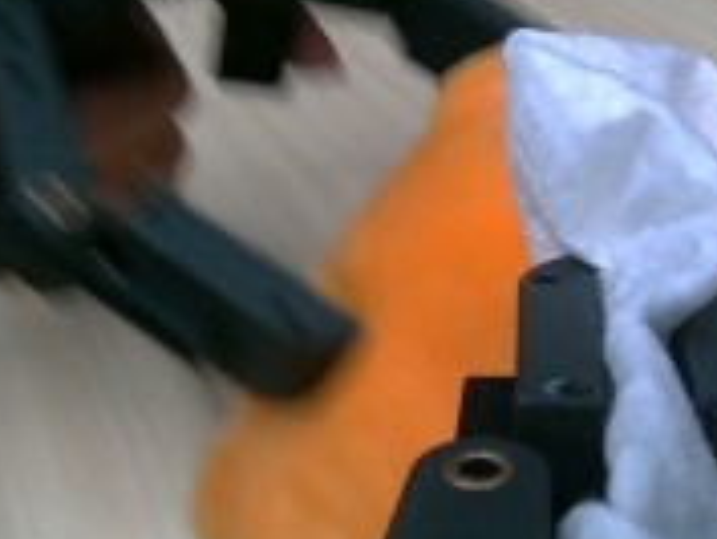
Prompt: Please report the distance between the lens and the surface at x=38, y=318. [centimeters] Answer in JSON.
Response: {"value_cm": 29.5}

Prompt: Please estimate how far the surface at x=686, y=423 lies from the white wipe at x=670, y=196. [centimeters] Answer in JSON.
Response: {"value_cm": 3.3}

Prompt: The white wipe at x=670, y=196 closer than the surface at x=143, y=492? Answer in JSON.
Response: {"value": true}

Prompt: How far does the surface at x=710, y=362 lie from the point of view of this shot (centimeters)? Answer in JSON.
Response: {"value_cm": 7.9}

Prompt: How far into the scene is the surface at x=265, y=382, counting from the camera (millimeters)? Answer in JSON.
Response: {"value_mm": 112}

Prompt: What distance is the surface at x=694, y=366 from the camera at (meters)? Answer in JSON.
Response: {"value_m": 0.081}

